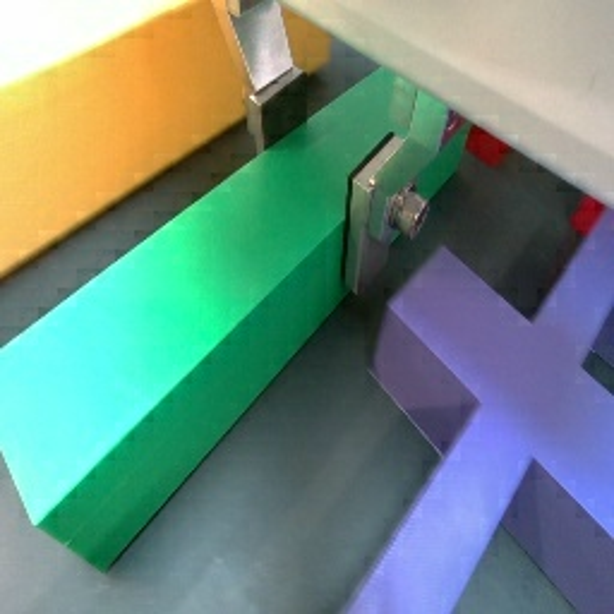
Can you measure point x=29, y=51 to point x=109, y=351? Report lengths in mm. 90 millimetres
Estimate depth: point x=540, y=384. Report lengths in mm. 104 millimetres
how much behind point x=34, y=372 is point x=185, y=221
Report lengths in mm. 30 millimetres
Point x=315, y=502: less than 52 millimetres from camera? No
